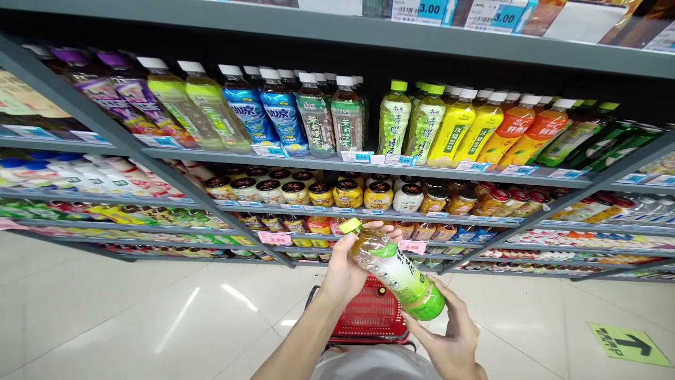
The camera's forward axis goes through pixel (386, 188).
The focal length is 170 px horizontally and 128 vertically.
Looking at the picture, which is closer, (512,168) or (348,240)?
(348,240)

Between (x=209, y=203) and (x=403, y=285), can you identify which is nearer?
(x=403, y=285)

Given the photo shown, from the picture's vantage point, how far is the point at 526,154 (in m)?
0.410

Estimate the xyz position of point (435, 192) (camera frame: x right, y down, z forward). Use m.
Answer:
(0.164, 0.018, 0.565)

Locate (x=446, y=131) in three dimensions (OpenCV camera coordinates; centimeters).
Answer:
(12.9, -16.5, 36.5)

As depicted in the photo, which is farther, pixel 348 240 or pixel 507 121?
pixel 507 121

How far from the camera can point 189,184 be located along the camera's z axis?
533mm

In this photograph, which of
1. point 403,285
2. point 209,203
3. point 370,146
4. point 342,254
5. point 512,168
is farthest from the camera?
point 209,203

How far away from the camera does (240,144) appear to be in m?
0.407

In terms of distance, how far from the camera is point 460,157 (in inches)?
16.68

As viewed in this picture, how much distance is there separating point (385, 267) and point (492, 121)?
411 mm

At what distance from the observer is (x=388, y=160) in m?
0.414

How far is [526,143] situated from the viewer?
0.394m

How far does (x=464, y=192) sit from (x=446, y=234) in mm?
333

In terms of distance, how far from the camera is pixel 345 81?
1.019 ft

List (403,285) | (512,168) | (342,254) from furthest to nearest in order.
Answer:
(512,168) > (403,285) > (342,254)

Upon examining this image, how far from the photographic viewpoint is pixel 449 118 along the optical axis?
13.48 inches

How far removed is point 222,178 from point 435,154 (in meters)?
0.712

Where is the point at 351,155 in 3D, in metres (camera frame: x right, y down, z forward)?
(-0.087, -0.107, 0.410)

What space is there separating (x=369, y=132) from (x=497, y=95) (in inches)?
12.65

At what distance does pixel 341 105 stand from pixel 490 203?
604mm

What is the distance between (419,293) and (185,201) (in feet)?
2.817

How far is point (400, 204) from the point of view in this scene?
59.8cm
